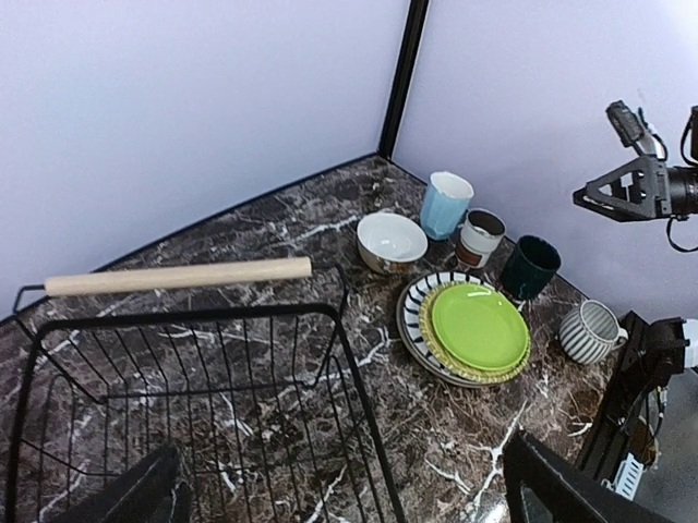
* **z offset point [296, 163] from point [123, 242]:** 8.1 inches
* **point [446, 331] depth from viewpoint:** 19.6 inches
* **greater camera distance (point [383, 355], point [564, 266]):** point [564, 266]
